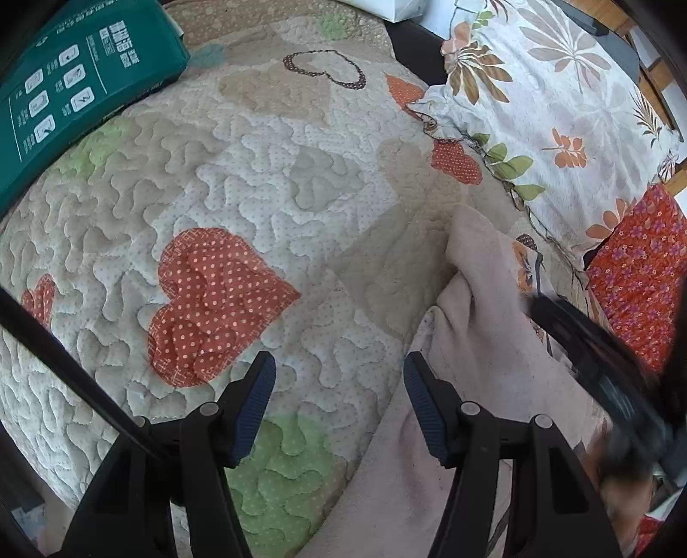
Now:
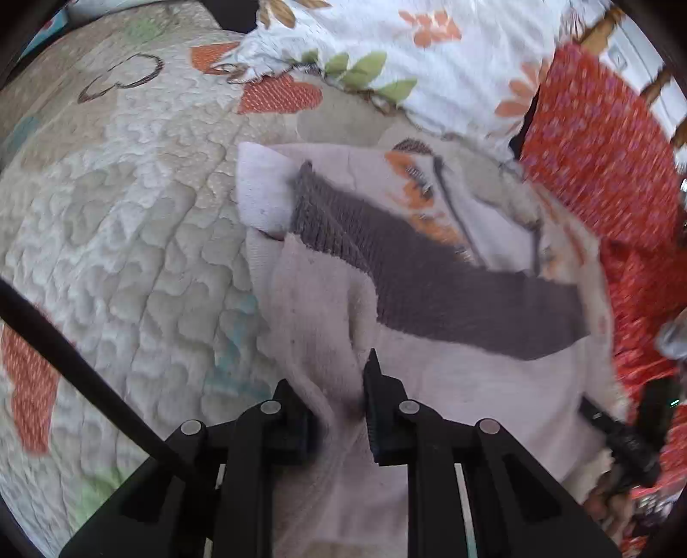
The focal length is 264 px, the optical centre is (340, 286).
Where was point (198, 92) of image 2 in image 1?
[400, 126]
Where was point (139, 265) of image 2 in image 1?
[367, 258]
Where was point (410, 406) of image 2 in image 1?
on the gripper
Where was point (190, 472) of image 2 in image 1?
on the gripper
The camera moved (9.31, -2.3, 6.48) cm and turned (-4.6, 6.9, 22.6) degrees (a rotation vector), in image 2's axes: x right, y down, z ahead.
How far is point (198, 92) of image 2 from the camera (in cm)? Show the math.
In image 1: (400, 126)
Lens distortion: too large to triangulate
Depth by eye ≈ 16.1 cm
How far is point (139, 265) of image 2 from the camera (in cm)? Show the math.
In image 1: (367, 258)
Lens distortion: too large to triangulate
Depth by eye ≈ 11.0 cm
